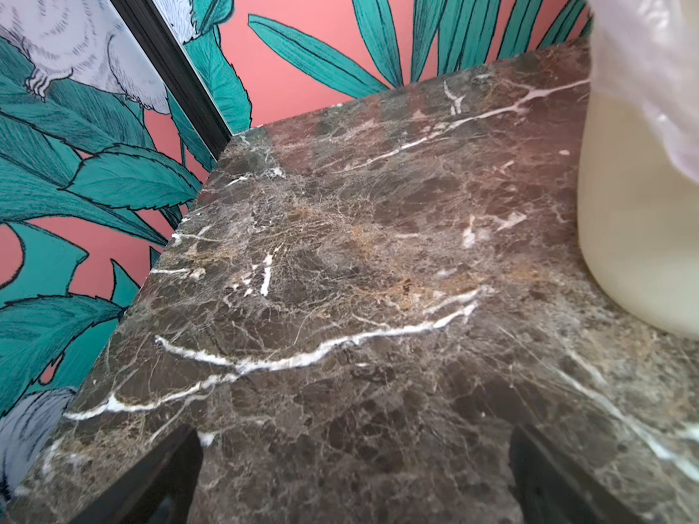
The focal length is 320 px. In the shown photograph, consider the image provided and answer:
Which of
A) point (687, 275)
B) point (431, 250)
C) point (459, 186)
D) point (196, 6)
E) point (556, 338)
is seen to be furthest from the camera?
point (196, 6)

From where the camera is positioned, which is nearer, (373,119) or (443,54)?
(373,119)

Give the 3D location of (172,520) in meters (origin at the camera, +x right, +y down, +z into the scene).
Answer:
(-0.045, 0.061, 0.083)

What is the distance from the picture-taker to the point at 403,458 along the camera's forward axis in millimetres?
145

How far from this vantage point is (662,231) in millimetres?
120

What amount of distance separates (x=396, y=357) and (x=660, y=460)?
108 mm

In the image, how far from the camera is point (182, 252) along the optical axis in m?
0.306

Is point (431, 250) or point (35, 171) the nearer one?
point (431, 250)

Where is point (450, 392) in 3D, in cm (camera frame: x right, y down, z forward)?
(4.9, 5.9, 15.5)

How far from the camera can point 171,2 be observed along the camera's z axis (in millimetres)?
375

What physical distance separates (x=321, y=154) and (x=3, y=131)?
261mm

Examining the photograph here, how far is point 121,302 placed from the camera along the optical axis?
33.7 centimetres

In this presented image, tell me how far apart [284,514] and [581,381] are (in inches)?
5.64

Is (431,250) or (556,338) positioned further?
(431,250)

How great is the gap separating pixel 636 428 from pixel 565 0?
1.331 feet

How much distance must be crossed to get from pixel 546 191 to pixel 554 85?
135 mm

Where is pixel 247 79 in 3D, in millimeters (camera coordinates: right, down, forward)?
(-137, -229, 429)

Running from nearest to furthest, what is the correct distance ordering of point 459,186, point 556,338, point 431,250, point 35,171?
point 556,338 → point 431,250 → point 459,186 → point 35,171

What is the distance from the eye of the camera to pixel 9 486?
0.244 m

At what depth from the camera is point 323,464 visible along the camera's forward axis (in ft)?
0.506

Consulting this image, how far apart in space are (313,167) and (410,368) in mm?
223

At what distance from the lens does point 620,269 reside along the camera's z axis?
146 millimetres

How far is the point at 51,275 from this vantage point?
0.918ft
